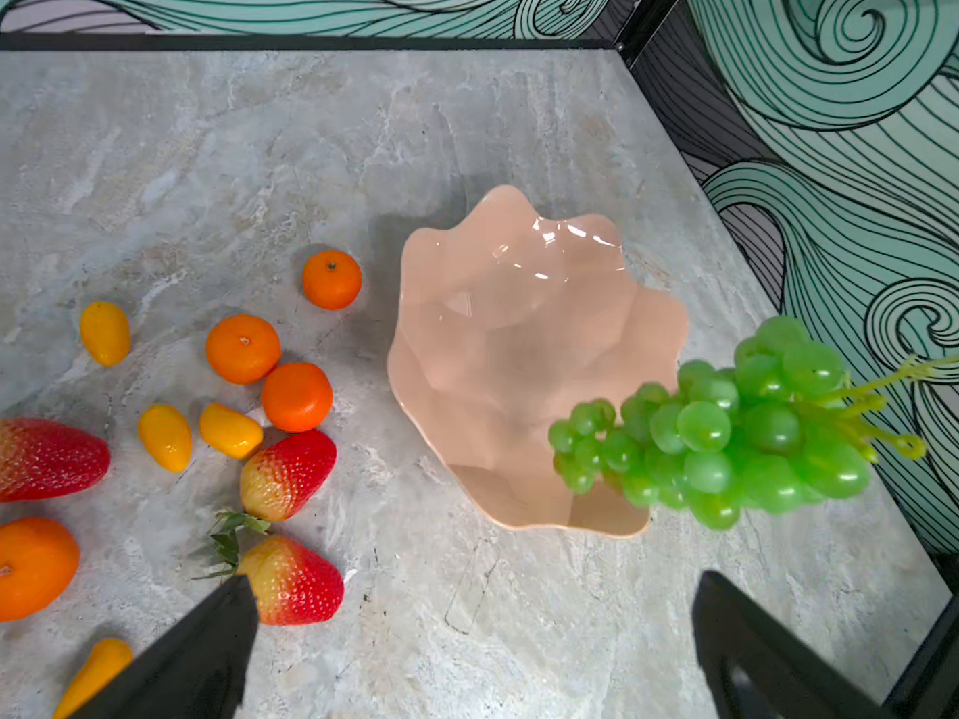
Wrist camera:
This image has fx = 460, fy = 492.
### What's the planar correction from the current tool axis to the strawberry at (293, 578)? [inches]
3.9 in to the left, then 5.5 in down.

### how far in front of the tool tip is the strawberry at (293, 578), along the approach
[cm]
10.4 cm.

